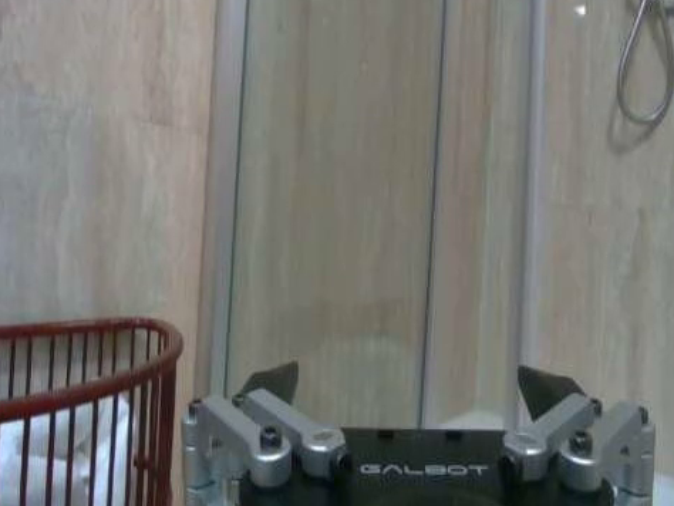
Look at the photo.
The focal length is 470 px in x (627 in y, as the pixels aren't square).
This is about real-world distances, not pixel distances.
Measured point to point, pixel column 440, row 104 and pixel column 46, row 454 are 45 centimetres apart.
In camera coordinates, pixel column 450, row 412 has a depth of 116 centimetres.
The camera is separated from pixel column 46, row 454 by 41 centimetres.
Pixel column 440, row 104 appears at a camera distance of 52 centimetres.
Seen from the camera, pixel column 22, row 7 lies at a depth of 54 centimetres.
